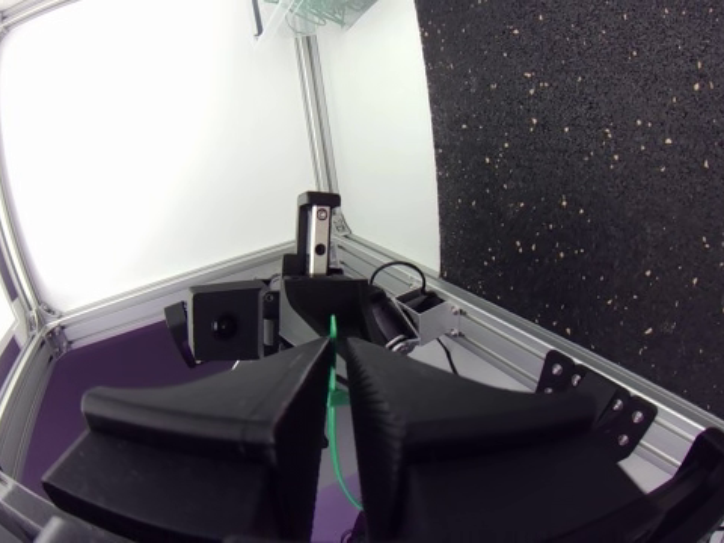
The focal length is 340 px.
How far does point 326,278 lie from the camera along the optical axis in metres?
0.184

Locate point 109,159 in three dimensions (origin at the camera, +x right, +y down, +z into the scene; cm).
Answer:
(-51.4, -22.5, 53.4)

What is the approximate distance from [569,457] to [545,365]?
0.379 m

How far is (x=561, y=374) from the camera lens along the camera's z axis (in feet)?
1.090

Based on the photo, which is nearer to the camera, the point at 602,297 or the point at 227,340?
the point at 227,340

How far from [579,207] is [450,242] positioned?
0.717ft

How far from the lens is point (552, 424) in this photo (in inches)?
1.52

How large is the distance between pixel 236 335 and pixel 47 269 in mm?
686

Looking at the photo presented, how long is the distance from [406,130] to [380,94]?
8.8cm

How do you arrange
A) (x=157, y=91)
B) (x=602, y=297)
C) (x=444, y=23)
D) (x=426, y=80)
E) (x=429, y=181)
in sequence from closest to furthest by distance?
(x=602, y=297)
(x=444, y=23)
(x=426, y=80)
(x=429, y=181)
(x=157, y=91)

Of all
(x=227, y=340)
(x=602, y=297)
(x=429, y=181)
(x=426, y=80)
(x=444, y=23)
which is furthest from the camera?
(x=429, y=181)

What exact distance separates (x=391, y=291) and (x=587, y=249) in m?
0.388

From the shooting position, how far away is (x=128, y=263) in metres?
0.620

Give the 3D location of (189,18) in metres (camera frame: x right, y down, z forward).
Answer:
(-0.360, -0.533, 0.510)

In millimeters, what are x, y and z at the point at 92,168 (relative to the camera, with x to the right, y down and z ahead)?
(-549, -206, 519)

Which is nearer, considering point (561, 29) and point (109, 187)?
point (561, 29)

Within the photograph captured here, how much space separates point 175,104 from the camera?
0.570 metres

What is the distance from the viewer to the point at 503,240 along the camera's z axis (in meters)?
0.400

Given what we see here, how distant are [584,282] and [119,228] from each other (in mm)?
803

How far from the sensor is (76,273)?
1.827 ft

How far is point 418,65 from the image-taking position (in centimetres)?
42.4

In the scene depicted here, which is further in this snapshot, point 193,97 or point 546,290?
point 193,97

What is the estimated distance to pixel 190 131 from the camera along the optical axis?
60.8cm
